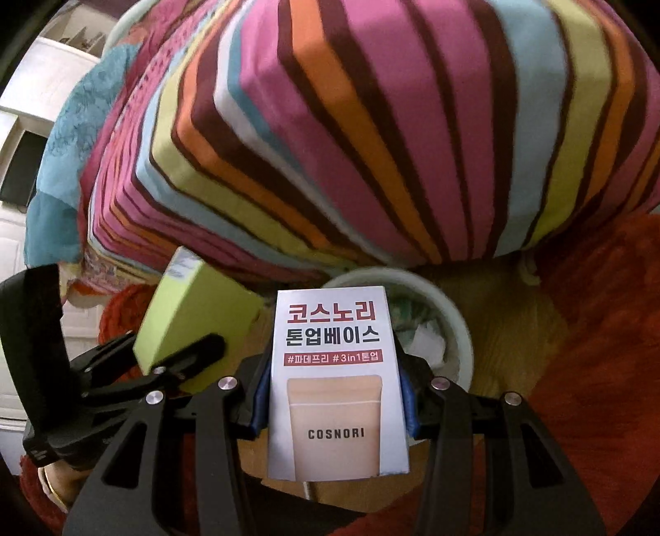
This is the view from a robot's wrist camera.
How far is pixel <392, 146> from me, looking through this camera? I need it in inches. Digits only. 4.8
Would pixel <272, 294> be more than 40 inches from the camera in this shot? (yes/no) No.
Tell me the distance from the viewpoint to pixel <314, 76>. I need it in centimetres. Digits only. 9.0
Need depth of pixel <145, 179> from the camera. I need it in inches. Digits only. 6.2
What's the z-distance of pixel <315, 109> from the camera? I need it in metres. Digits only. 0.105
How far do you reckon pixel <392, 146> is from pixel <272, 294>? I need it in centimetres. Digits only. 53.2
